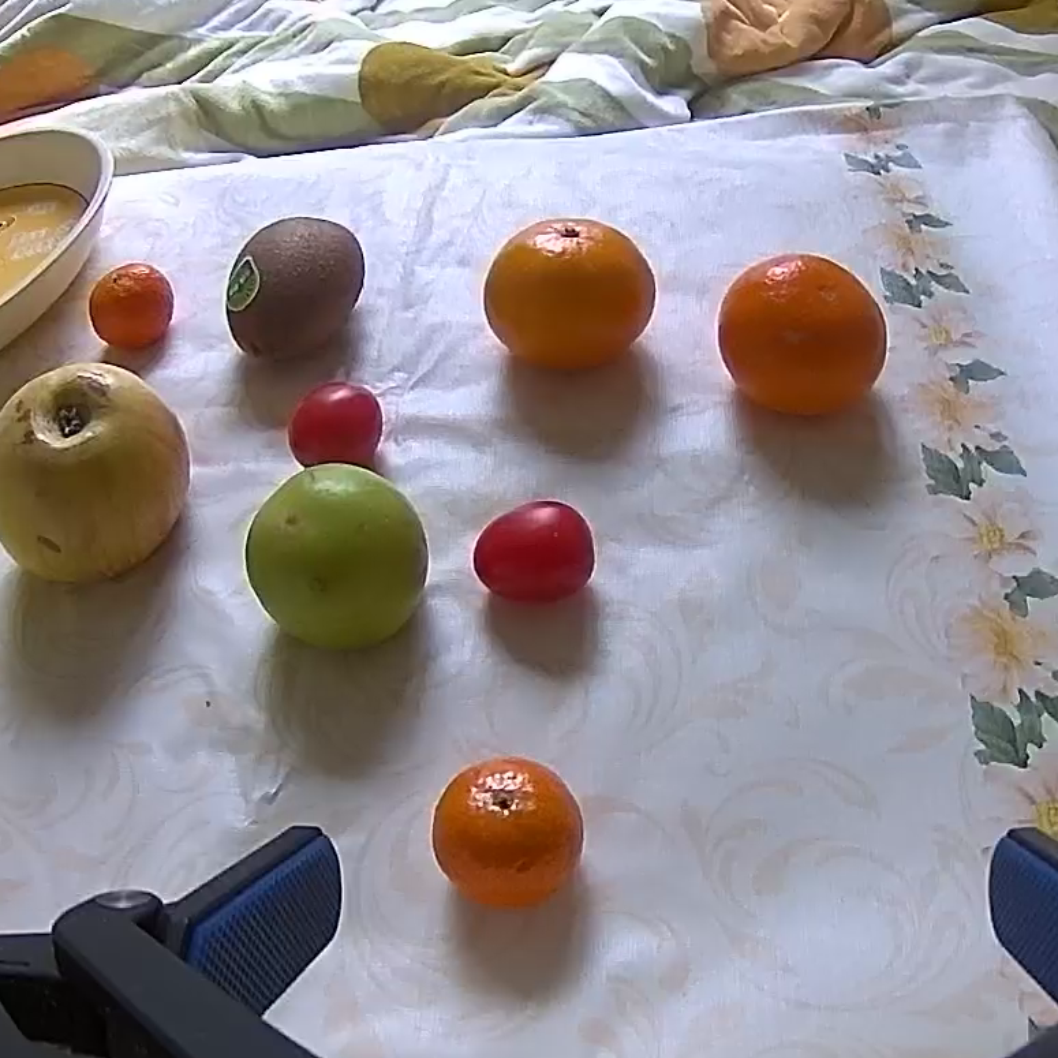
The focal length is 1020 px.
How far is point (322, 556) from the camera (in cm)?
25.7
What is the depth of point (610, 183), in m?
0.419
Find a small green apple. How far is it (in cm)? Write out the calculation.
Pixel: (337, 542)
Edge pixels: (274, 493), (404, 623)
Size in the image = sqrt((404 - 274)^2 + (623 - 493)^2) = 184 px
Actual size ≈ 5.1 cm
Distance from the camera = focal length * actual size / size in the image = 1020 * 5.1 / 184 = 28.3 cm
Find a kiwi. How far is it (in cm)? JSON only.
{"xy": [299, 270], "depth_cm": 33.3}
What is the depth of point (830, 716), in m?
0.275
